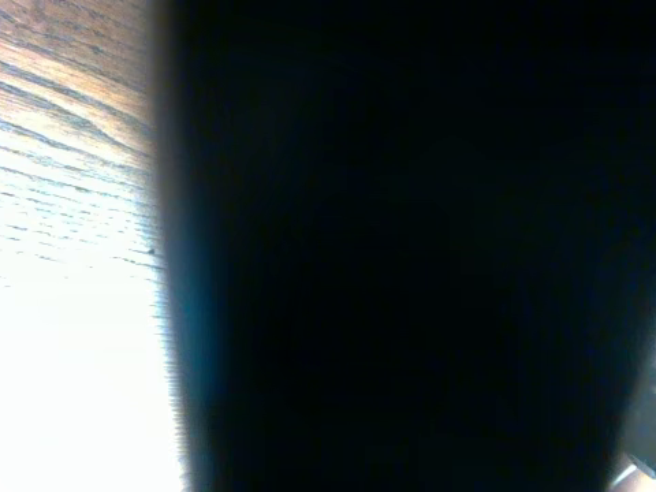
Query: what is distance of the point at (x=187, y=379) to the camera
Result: 18.6 centimetres
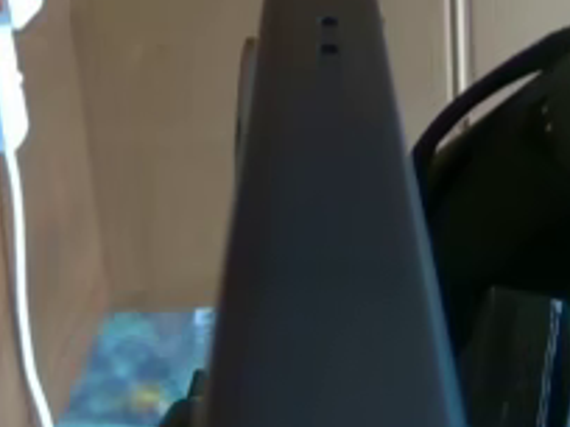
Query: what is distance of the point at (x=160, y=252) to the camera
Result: 112.0 centimetres
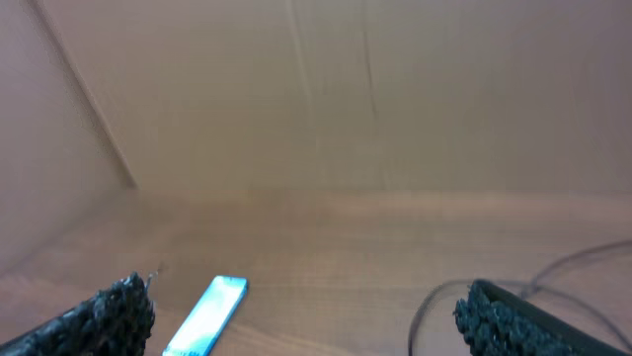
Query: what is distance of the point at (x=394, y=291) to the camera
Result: 49.6 centimetres
